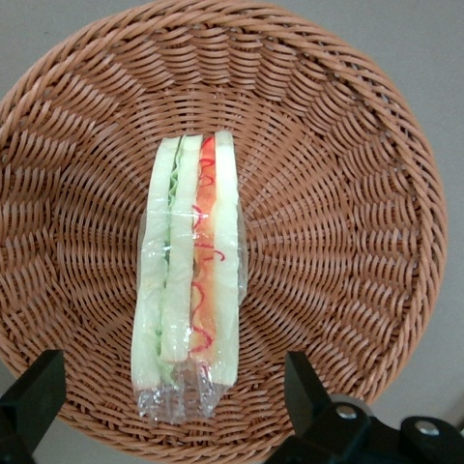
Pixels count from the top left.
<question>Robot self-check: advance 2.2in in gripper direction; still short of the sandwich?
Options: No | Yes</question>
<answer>No</answer>
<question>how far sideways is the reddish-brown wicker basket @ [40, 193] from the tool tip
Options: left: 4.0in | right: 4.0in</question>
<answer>left: 4.0in</answer>
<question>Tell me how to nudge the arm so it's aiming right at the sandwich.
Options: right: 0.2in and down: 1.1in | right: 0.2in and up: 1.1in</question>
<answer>right: 0.2in and up: 1.1in</answer>
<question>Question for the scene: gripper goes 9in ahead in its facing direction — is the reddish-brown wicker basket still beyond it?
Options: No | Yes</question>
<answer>No</answer>
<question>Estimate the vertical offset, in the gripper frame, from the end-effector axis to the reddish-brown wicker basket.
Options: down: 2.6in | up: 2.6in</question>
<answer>up: 2.6in</answer>
